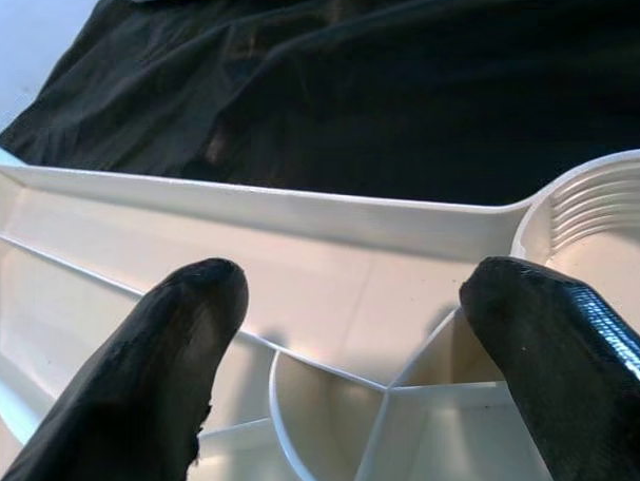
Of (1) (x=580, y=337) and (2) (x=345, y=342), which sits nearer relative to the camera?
(1) (x=580, y=337)

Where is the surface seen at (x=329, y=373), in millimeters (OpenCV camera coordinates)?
(3, 41, 130)

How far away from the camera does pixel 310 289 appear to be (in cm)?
15.6

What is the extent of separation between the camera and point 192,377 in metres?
0.075

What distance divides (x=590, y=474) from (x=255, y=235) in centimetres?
14.8

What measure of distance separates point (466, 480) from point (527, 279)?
0.058 meters

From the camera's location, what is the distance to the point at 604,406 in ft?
0.194

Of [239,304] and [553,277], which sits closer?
[553,277]

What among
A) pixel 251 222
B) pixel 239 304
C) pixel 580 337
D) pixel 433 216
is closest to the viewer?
pixel 580 337

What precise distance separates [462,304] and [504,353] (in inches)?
0.71

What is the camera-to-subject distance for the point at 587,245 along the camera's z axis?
117 millimetres

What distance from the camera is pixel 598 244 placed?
0.116m

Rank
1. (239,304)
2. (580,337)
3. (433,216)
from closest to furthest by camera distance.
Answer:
1. (580,337)
2. (239,304)
3. (433,216)

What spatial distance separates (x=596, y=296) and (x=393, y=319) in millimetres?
75

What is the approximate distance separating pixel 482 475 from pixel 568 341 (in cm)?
5.4

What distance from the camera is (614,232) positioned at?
4.52 inches

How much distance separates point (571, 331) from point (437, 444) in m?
0.060

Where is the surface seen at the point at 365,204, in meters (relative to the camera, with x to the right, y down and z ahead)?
(0.015, -0.012, 0.144)

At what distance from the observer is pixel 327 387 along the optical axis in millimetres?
128

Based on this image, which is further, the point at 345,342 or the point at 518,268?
the point at 345,342

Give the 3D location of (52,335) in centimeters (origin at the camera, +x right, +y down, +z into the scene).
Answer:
(-14.2, 5.1, 22.1)

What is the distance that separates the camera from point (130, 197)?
0.774ft

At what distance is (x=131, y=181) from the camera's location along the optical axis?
22.8 centimetres
